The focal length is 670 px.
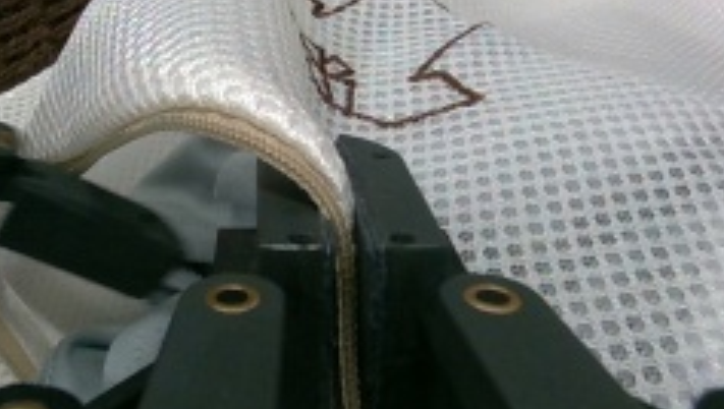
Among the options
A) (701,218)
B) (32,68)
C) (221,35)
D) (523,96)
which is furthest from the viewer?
(32,68)

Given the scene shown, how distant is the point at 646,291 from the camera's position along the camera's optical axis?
0.483ft

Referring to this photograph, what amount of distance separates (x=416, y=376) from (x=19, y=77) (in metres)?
0.267

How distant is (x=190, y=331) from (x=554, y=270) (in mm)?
106

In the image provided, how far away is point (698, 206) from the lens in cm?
16.5

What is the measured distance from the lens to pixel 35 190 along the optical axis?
115 mm

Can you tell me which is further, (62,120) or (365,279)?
(62,120)

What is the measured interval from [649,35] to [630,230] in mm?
158

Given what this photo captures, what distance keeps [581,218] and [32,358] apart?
0.509 feet

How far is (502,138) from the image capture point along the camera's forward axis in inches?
7.17

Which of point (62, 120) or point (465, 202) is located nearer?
point (62, 120)

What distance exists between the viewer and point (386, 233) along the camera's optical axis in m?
0.084

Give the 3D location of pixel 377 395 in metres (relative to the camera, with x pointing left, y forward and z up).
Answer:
(-0.002, 0.086, -0.024)

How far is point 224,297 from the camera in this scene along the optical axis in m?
0.072

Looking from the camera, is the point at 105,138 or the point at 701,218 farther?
the point at 701,218

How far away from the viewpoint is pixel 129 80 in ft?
0.373

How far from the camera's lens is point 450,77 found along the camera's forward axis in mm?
198

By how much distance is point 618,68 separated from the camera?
0.895ft

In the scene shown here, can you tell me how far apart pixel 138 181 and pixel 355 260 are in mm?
99

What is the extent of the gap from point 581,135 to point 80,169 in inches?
4.95

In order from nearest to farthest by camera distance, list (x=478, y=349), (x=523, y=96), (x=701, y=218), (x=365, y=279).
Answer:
(x=478, y=349) < (x=365, y=279) < (x=701, y=218) < (x=523, y=96)

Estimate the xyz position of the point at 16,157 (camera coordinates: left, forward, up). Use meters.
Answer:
(0.065, 0.117, 0.009)

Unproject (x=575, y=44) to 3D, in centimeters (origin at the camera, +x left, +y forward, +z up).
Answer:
(-8.8, 28.6, 6.7)
